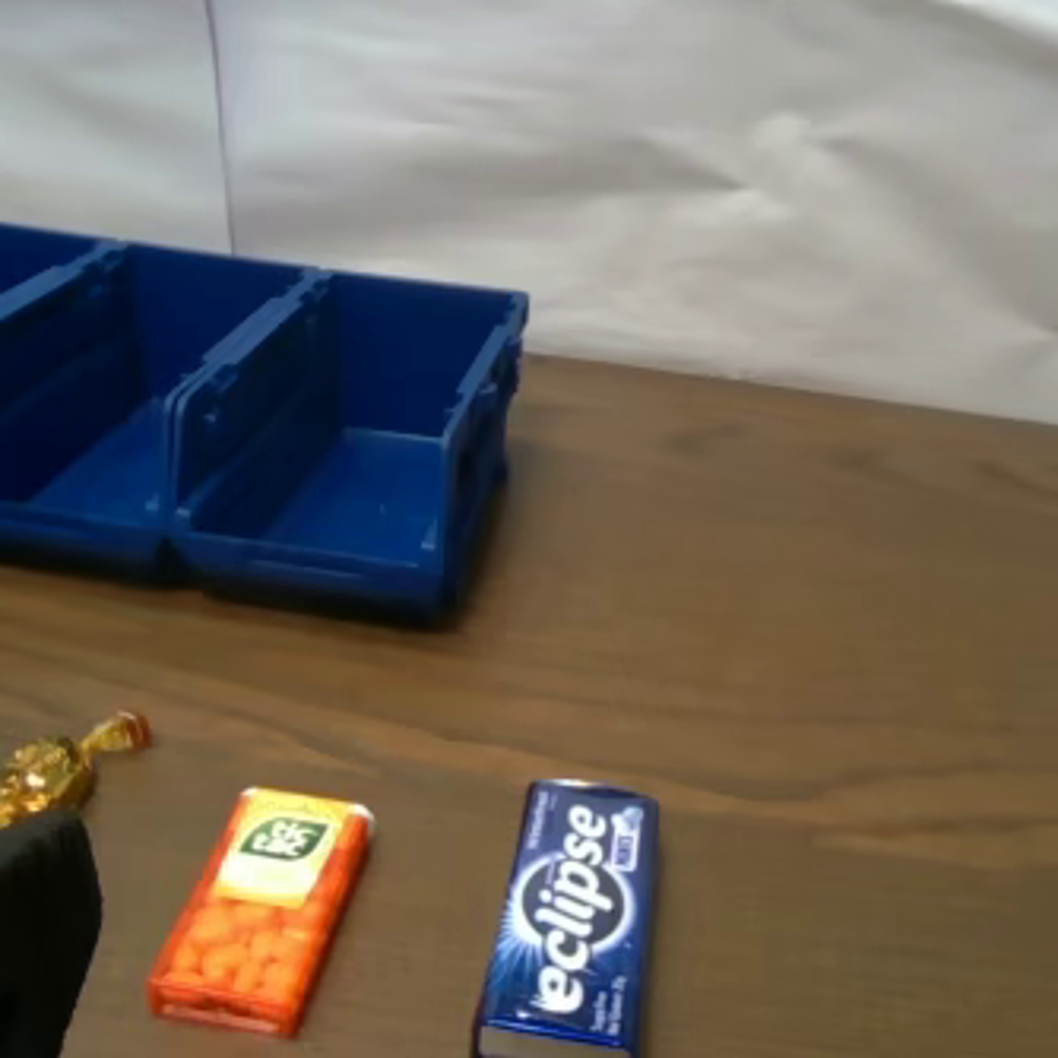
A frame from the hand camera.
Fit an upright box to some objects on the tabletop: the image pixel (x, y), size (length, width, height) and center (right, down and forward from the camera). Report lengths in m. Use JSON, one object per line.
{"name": "orange tic tac box", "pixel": [254, 932], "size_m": [0.058, 0.037, 0.017], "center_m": [-0.068, 0.101, 0.279]}

